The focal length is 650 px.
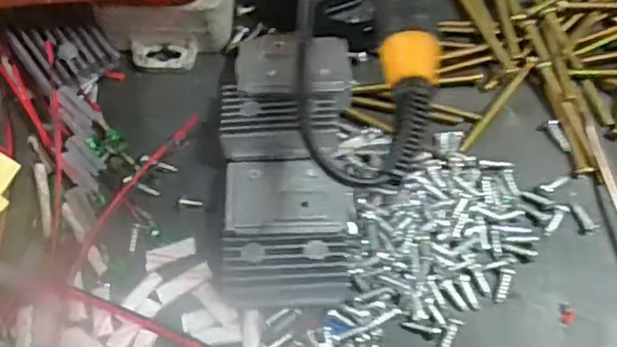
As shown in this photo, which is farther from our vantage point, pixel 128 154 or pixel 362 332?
pixel 128 154

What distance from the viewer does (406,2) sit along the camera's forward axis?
19.5cm

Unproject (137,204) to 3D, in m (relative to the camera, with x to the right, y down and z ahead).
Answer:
(-0.067, 0.012, 0.258)

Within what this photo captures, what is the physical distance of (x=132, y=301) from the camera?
0.797 ft

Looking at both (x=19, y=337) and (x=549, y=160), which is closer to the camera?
(x=19, y=337)

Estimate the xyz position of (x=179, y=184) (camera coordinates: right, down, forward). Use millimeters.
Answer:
(-52, 5, 264)

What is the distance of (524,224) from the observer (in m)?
0.26

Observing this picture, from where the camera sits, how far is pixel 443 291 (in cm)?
24.7

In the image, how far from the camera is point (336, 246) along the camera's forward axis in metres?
0.24

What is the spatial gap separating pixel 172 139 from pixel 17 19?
8.2cm

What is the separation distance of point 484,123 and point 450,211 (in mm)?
45

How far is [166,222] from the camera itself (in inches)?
10.15

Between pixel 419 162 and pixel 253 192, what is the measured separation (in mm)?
68

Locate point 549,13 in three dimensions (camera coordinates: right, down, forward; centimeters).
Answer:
(10.6, -7.0, 28.7)

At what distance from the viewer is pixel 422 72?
7.26 inches

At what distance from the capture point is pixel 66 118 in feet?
0.88

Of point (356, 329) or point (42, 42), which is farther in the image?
point (42, 42)

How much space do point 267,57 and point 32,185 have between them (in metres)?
0.11

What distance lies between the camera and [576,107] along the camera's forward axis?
275mm

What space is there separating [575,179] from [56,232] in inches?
8.18
